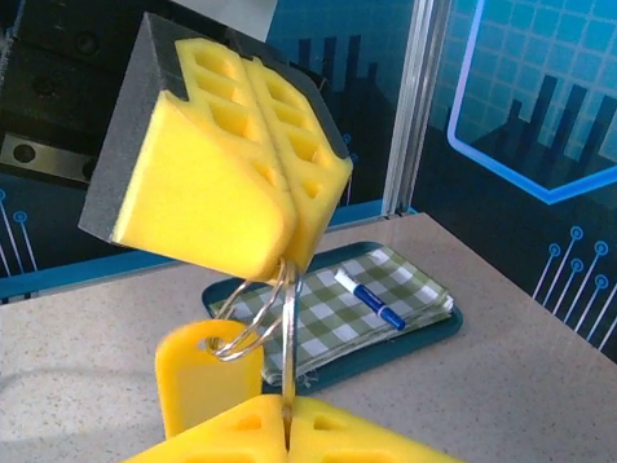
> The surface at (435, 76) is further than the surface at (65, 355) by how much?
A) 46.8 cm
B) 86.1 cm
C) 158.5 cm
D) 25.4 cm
D
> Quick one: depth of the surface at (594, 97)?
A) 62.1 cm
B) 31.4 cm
A
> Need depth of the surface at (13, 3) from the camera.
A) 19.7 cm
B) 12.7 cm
A
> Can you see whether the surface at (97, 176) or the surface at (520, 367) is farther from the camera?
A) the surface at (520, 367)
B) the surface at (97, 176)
A
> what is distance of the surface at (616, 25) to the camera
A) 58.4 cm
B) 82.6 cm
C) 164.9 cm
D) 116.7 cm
A
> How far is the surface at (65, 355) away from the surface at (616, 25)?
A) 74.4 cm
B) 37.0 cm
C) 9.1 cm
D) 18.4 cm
A
